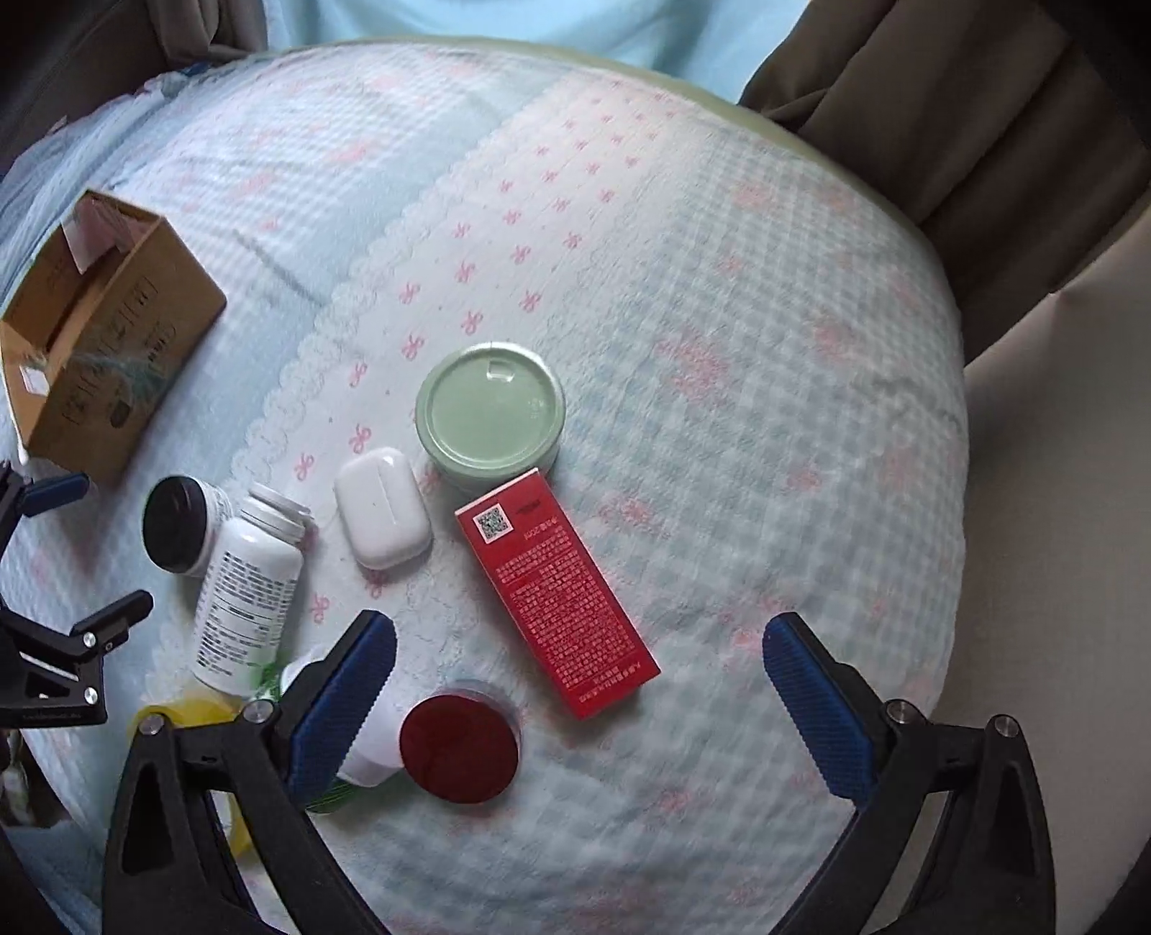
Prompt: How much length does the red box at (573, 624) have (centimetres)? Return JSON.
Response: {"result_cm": 10.2}

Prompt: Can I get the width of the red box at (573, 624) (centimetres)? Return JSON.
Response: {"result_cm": 4.1}

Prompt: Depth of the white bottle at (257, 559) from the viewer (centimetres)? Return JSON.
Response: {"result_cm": 16.3}

